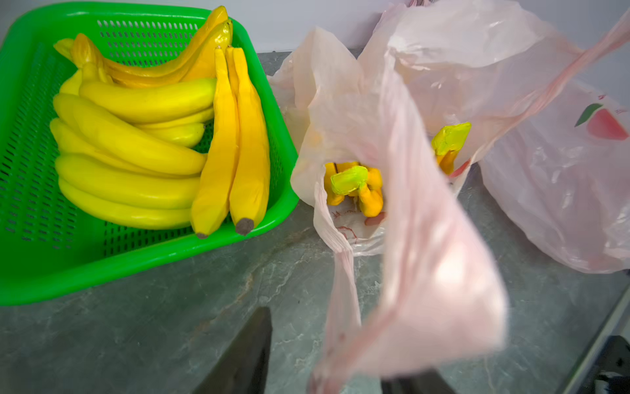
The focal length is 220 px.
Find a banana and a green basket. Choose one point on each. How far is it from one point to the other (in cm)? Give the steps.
Banana: pixel (108, 133), depth ≈ 20.9 cm
Green basket: pixel (64, 252), depth ≈ 21.5 cm
Difference across the image ≈ 11.7 cm
Depth difference = 21.5 - 20.9 = 0.6 cm
Straight-line distance = √(difference across the image² + depth difference²) = √(11.7² + 0.6²) = 11.7 cm
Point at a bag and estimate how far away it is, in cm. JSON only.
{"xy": [554, 170], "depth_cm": 32.9}
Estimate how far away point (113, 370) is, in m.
0.20
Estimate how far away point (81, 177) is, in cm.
19.4
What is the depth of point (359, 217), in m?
0.30
